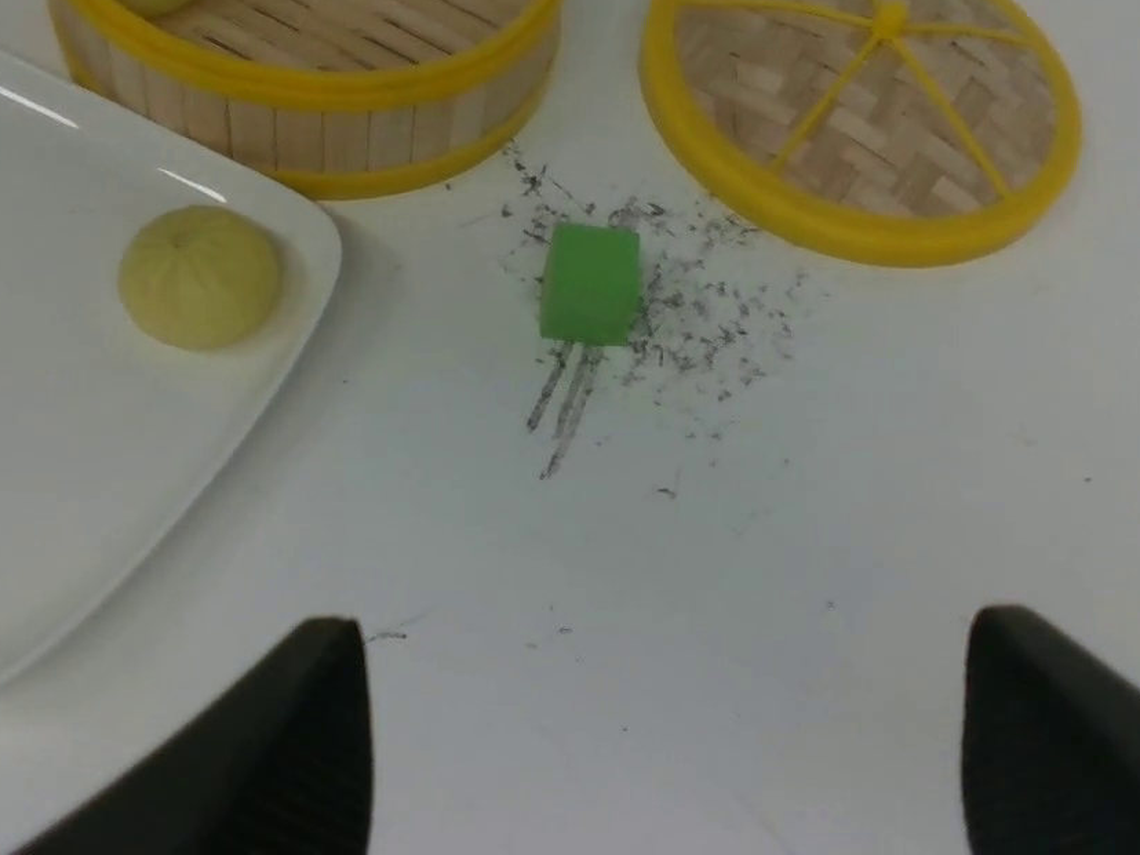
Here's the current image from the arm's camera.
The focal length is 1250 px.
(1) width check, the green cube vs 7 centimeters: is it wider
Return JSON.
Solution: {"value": false}
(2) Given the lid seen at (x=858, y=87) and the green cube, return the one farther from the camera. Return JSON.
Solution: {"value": "lid"}
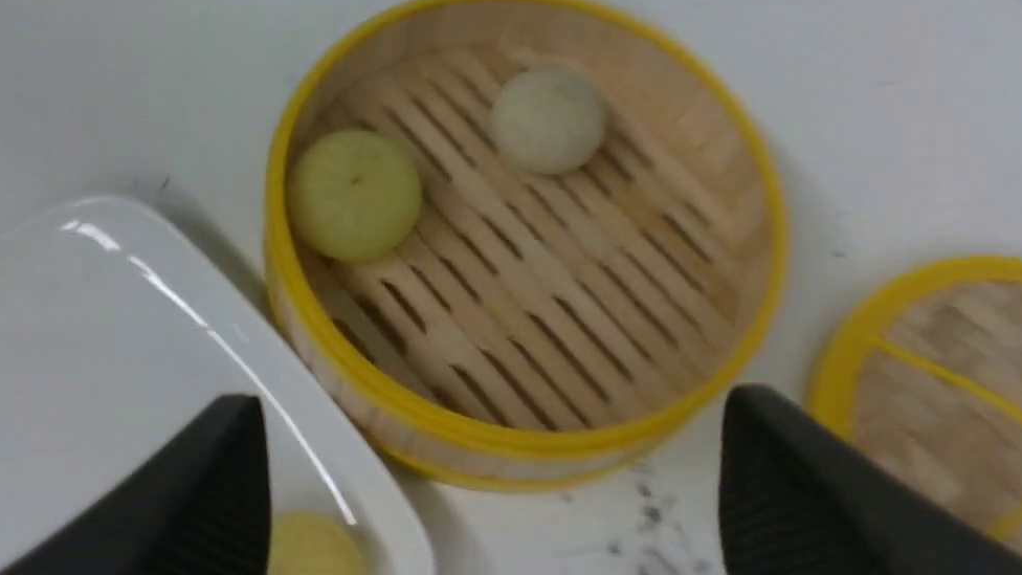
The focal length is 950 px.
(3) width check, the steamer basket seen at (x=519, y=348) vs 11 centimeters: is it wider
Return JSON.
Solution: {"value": true}
